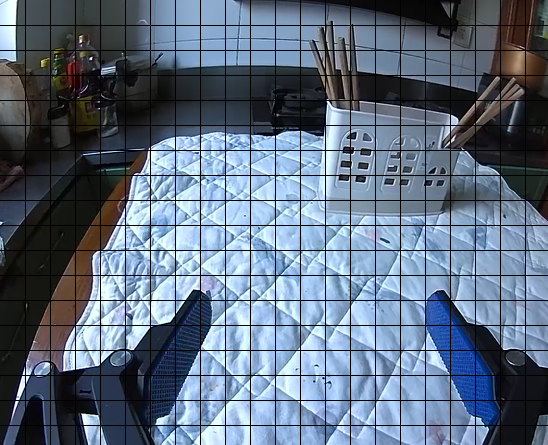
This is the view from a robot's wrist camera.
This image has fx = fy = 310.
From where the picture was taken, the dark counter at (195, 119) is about 854 millimeters away.
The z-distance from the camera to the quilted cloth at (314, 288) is 301 millimeters.
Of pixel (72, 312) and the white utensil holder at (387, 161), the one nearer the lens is pixel (72, 312).
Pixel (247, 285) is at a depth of 305 millimeters.
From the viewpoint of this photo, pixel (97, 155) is 659 millimeters away.
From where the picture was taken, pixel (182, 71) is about 1020 millimeters away.
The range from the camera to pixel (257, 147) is 608 millimeters.
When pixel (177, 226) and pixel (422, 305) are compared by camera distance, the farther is pixel (177, 226).
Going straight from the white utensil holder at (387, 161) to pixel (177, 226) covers 282 millimeters.
